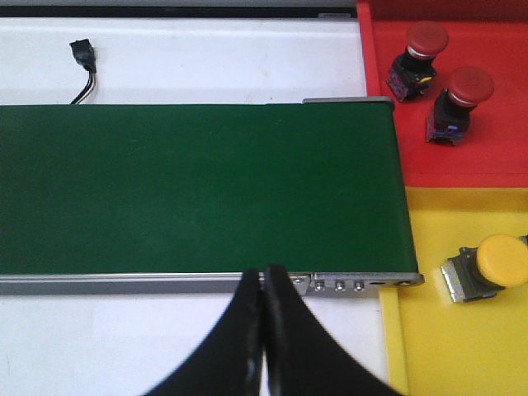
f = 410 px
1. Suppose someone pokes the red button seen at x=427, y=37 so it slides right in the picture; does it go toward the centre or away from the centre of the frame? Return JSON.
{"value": "away from the centre"}
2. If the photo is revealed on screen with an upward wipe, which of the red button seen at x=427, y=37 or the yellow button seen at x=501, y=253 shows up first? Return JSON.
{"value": "the yellow button"}
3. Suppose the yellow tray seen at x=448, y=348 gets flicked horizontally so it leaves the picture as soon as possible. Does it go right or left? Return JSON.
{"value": "right"}
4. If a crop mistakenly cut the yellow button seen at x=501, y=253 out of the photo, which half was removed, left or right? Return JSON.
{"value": "right"}
